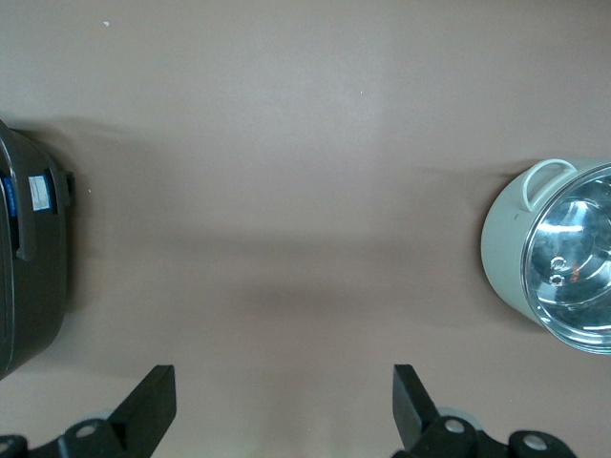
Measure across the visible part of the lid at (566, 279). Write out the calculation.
True span ≈ 20.1 cm
Edges: (566, 185), (566, 343)
Span in the image = 343 − 185 = 158 px
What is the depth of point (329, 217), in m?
0.577
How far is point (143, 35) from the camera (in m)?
0.532
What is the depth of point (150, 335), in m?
0.616
